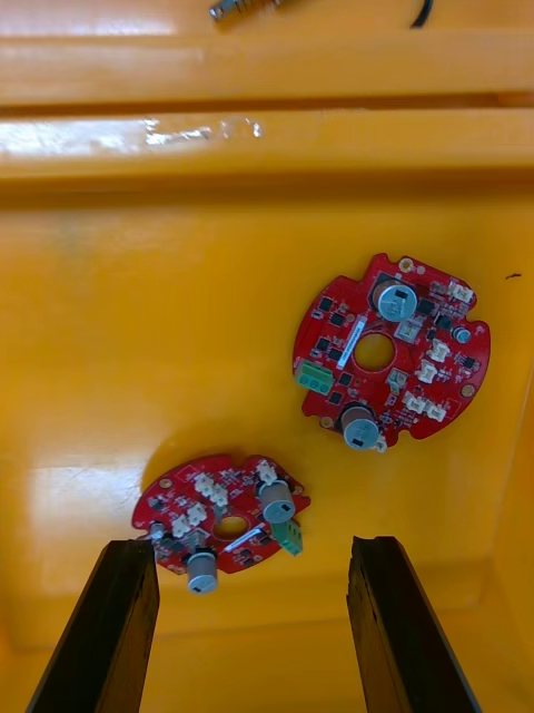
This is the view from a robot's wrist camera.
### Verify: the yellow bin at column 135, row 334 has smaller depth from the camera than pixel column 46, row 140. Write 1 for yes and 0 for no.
0

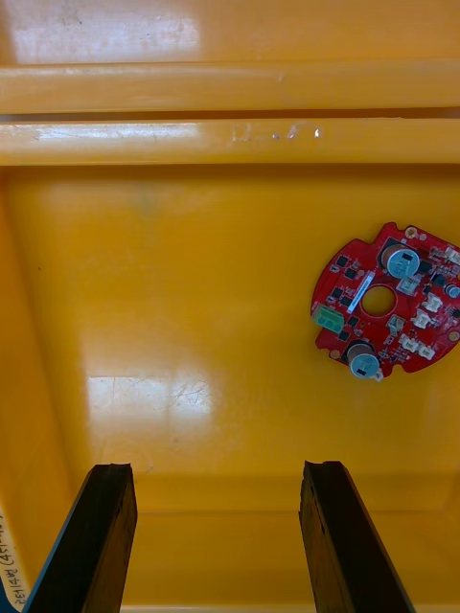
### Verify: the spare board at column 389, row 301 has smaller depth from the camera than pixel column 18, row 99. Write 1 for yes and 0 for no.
0

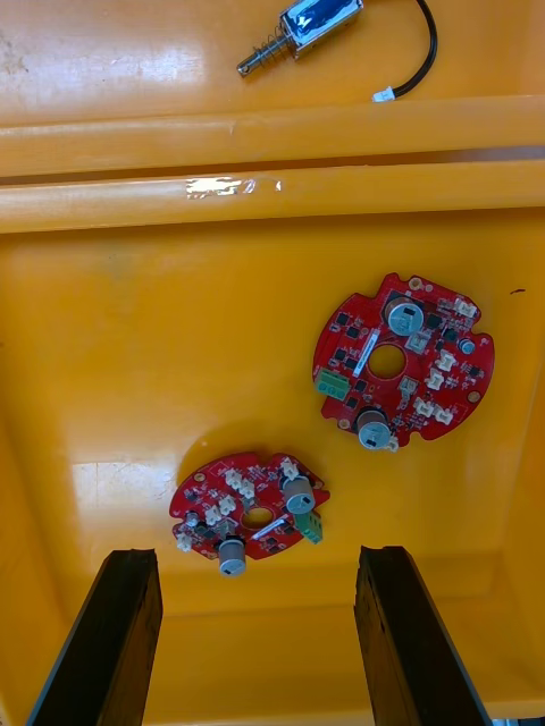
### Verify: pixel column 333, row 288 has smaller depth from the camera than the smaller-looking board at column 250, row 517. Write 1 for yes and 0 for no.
1

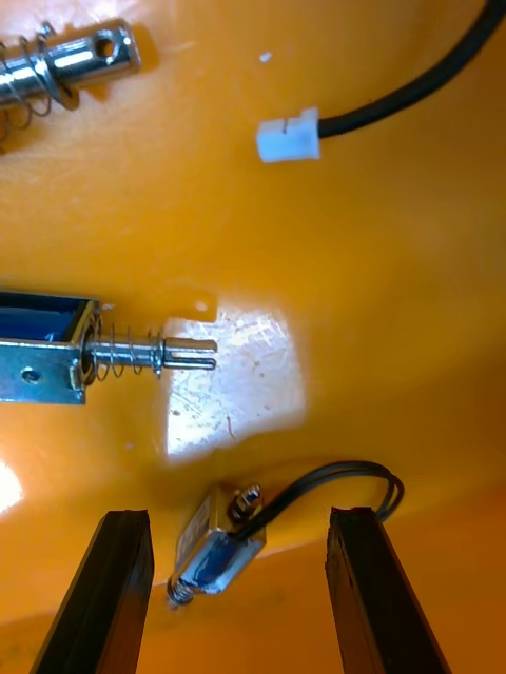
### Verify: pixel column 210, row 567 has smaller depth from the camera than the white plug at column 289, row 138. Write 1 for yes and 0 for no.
0

